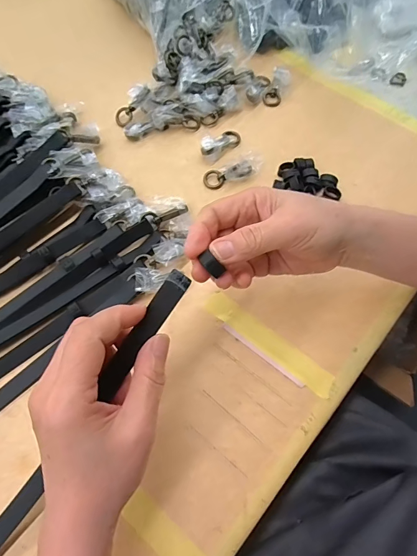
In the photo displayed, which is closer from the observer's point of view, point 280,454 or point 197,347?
point 280,454

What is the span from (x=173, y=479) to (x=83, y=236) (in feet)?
0.833

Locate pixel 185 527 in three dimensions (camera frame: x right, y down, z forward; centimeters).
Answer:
(-1.8, 19.2, 27.3)

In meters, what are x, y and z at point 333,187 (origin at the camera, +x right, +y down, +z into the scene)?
(0.142, -0.103, 0.403)

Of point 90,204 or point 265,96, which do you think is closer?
point 90,204

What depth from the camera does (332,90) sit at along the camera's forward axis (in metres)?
0.480

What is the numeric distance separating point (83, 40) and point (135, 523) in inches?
24.59

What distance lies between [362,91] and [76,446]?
0.531 m

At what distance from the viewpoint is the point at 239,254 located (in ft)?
0.813

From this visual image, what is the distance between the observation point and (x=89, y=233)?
1.257 ft

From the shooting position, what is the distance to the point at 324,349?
1.088 ft

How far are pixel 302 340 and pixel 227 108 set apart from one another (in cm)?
30.6

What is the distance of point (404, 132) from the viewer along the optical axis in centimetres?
44.6

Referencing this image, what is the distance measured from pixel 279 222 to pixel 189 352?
0.154 meters

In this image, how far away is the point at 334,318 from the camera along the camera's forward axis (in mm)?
348

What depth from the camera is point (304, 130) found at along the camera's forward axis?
1.494 feet

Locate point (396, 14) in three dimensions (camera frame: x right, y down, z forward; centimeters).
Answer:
(27.5, -38.4, 51.5)

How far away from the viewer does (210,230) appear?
0.261 meters

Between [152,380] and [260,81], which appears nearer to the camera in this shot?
[152,380]

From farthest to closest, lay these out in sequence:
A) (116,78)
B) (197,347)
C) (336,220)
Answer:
1. (116,78)
2. (197,347)
3. (336,220)

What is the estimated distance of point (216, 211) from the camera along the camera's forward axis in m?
0.268

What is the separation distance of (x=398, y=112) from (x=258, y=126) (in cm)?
18.6

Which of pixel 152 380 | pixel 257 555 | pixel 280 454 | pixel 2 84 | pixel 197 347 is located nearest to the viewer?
pixel 152 380
